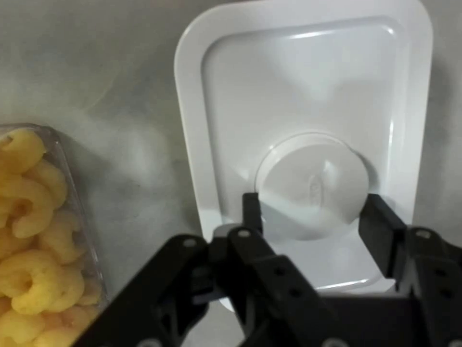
distance from the lid at (301, 73) to the round button at (313, 180) is roughly 5 cm
Seen from the camera, the lid at (301, 73) lies at a depth of 15 cm.
The real width of the round button at (313, 180) is roughly 5 cm.
The round button at (313, 180) has a depth from the camera of 16 cm.
